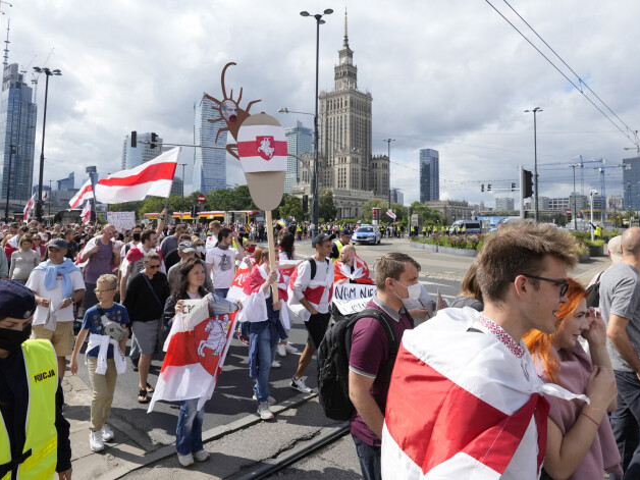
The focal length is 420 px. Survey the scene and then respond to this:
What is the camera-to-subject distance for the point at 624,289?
3.02 m

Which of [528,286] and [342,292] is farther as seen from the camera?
[342,292]

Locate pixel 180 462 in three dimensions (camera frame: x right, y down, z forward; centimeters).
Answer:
(-125, 199, 372)

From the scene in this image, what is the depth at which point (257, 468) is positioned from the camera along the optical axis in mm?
3681

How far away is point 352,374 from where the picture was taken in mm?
2304

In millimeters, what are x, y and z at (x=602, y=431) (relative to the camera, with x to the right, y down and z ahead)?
(1211, 821, 1790)

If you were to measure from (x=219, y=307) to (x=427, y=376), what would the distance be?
10.4 feet

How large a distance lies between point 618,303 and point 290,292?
3.70 m

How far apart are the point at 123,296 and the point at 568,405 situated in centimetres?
632

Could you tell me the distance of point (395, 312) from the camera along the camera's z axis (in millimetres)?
2530

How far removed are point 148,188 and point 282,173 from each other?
19.3 feet

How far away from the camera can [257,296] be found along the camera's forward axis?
5184 mm

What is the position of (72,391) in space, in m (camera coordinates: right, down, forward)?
(-3.21, 1.97, 5.40)

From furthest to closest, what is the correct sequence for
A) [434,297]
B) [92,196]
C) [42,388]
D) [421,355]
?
[92,196]
[434,297]
[42,388]
[421,355]

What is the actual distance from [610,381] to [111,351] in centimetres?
423

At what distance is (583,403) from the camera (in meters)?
1.61

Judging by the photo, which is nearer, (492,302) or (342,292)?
(492,302)

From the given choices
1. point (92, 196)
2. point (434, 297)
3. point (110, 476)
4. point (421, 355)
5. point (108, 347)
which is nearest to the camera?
point (421, 355)

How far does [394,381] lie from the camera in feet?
4.87

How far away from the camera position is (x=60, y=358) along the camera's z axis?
5.37m

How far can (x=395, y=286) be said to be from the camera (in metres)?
2.56

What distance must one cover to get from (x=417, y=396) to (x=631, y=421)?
283 cm
